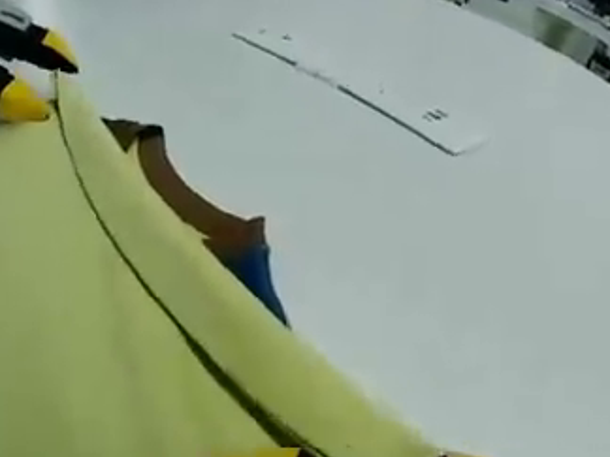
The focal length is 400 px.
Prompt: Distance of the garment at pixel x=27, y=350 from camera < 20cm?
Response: yes

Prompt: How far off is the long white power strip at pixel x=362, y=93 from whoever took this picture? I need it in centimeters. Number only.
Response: 31.2

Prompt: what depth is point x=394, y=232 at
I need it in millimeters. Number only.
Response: 199

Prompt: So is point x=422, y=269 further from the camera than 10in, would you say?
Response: no

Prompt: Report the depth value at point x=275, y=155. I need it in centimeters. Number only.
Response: 23.9

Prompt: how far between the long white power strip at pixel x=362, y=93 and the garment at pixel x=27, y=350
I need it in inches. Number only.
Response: 11.4

